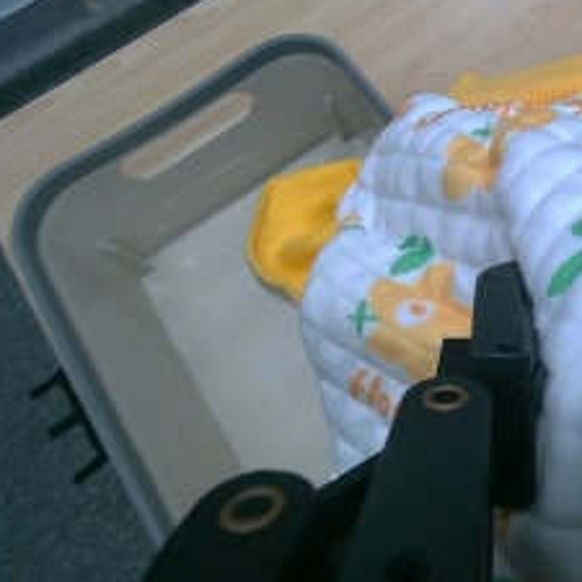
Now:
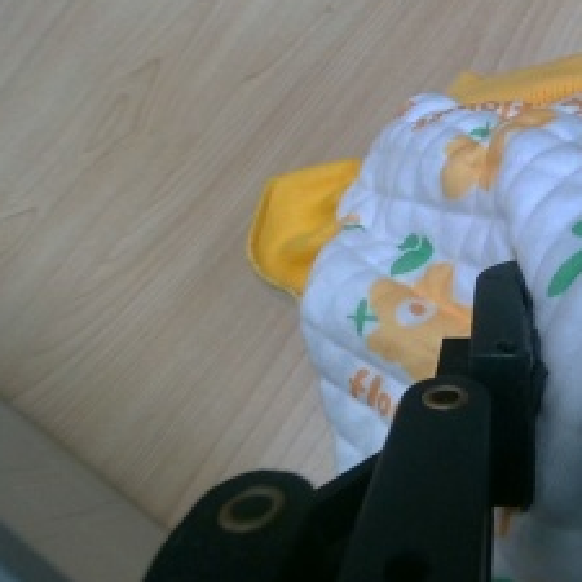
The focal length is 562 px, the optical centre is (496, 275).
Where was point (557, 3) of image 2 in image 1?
out of view
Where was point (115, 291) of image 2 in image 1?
hidden
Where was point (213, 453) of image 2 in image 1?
hidden
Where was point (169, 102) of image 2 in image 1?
[552, 33]
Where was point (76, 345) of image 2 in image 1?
hidden
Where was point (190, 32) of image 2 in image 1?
out of view
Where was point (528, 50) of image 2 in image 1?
out of view
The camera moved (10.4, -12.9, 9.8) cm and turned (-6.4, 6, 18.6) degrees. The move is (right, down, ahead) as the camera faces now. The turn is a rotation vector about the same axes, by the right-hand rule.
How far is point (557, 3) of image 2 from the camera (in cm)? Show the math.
In image 1: out of view, so can't triangulate
Estimated depth ≈ 29.4 cm
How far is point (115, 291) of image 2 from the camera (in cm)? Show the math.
In image 1: hidden, so can't triangulate
Estimated depth ≈ 27.0 cm
